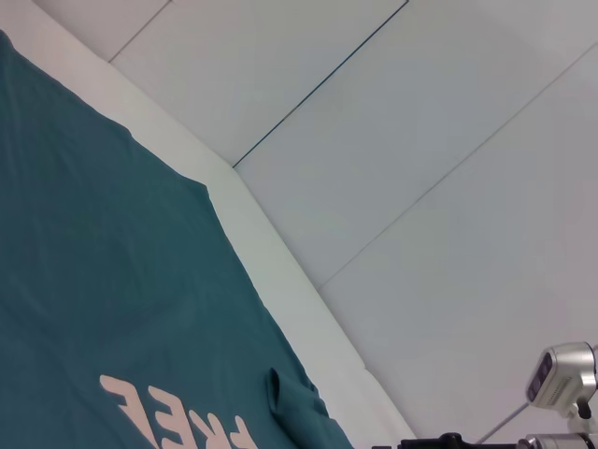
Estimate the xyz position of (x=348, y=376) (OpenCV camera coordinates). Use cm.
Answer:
(8.1, 21.4, 82.5)

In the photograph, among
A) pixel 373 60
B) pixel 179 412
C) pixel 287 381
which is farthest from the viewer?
pixel 373 60

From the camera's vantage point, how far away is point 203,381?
0.442 m

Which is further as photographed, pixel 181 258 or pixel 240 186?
pixel 240 186

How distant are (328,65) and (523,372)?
74.3 cm

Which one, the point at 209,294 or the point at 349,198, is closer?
the point at 209,294

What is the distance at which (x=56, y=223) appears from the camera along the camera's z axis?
1.421 feet

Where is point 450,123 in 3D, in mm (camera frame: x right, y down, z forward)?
(297, -197, 1077)

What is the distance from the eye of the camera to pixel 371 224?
3.592 ft

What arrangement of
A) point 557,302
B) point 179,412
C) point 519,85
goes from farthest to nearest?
point 519,85 > point 557,302 > point 179,412

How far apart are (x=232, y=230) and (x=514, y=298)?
0.462 m

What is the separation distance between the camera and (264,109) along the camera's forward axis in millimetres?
1248

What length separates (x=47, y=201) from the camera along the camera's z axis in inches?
17.50

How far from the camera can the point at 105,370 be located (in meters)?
0.347

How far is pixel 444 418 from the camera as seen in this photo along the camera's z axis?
0.902 m

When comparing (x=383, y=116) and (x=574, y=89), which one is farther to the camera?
(x=383, y=116)

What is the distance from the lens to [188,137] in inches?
44.34

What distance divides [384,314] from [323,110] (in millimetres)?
482

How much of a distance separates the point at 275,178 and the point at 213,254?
576 mm

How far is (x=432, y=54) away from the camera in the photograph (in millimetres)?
1148

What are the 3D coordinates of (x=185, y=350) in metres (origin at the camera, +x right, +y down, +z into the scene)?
(-0.086, 0.097, 0.455)

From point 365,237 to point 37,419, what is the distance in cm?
86.3

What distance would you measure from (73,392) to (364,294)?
2.571ft
